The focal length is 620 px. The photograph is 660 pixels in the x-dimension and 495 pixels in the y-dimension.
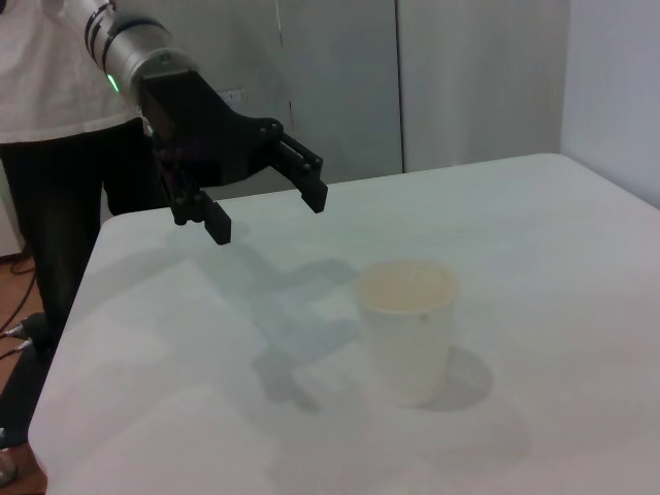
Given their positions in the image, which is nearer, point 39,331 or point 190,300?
point 190,300

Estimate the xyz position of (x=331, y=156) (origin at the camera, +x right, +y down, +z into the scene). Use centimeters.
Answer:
(-1.7, -28.5, 190.9)

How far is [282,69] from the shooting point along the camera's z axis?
1.77 metres

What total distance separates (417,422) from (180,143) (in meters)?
0.24

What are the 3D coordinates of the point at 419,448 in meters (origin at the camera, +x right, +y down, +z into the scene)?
(0.053, 0.128, 0.403)

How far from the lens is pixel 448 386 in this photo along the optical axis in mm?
454

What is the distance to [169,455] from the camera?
0.41m

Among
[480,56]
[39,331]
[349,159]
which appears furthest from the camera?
[349,159]

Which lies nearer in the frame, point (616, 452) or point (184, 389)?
point (616, 452)

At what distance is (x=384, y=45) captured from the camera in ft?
5.84

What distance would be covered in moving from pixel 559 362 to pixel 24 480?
4.147ft

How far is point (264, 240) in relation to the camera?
68.5 centimetres

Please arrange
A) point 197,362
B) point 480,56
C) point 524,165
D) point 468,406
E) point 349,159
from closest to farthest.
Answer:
point 468,406, point 197,362, point 524,165, point 480,56, point 349,159

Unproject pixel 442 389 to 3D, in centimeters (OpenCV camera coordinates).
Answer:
(7.6, 10.1, 44.9)

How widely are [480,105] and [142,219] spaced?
0.82 metres

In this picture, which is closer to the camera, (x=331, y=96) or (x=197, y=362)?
(x=197, y=362)

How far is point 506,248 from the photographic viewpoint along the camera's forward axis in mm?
635

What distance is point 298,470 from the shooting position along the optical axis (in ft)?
1.29

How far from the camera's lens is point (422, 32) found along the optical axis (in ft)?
5.11

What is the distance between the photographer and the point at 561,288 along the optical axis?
56.1 centimetres

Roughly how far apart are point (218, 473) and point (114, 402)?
0.372ft

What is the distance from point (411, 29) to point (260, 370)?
135.5 cm

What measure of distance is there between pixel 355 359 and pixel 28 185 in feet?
2.85
